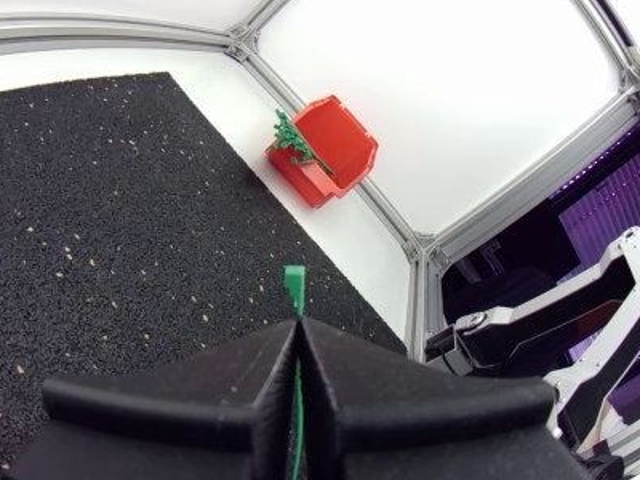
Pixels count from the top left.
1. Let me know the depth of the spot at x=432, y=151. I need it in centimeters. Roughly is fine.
81 centimetres
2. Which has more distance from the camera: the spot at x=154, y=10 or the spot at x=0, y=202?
the spot at x=154, y=10
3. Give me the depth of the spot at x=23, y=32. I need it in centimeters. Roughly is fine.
26 centimetres
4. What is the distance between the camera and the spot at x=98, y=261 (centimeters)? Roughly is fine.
25 centimetres
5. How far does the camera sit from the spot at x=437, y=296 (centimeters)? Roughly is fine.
76 centimetres
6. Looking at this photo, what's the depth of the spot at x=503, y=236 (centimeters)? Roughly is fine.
179 centimetres
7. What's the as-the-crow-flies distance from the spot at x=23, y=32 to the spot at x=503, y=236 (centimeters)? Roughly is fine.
204 centimetres
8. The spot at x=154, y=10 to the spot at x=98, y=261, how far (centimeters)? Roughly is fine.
48 centimetres
